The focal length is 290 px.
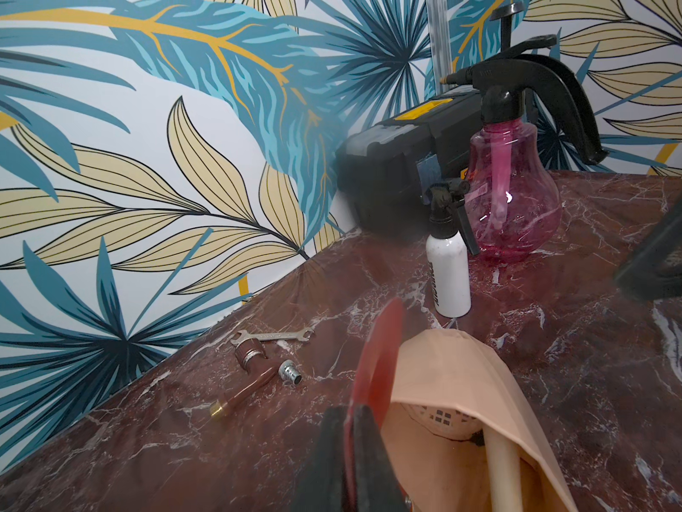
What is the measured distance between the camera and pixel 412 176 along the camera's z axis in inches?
19.10

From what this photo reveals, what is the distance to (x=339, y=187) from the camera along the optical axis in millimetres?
640

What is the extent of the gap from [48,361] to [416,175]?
2.089 feet

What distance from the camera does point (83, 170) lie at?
1.371 feet

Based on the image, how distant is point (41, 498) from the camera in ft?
1.20

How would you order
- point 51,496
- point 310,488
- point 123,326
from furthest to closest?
point 123,326, point 51,496, point 310,488

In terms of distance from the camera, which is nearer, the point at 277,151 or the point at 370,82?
the point at 277,151

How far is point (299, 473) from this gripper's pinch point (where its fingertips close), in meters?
0.26

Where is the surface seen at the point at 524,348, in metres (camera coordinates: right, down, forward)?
(0.210, 0.099, 0.324)

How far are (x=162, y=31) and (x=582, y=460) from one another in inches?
27.32

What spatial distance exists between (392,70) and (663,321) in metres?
0.66

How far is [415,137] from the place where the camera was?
483 millimetres

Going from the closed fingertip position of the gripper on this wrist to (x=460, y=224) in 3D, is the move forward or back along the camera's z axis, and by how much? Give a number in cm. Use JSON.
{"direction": "forward", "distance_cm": 19.5}

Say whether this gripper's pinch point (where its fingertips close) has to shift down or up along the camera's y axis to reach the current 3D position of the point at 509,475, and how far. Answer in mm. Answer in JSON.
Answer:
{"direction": "down", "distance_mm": 56}

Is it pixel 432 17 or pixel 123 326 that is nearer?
pixel 123 326

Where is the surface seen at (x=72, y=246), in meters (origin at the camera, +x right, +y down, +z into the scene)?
(-0.394, -0.012, 0.428)

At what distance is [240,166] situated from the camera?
1.776 ft

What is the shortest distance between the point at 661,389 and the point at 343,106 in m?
0.64

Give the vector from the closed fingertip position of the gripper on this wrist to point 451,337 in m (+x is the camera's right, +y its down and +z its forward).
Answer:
(0.080, 0.007, 0.115)

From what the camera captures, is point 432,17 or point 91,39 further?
point 432,17

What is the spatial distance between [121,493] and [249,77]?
591 millimetres

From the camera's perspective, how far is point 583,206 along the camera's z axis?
48.9 cm

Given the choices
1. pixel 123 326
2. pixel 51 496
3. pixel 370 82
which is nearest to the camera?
pixel 51 496

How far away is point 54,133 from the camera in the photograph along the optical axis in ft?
1.29

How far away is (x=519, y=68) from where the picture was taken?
31.4cm

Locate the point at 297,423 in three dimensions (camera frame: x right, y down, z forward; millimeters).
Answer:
(-50, 183, 337)

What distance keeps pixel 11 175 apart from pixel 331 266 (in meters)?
0.47
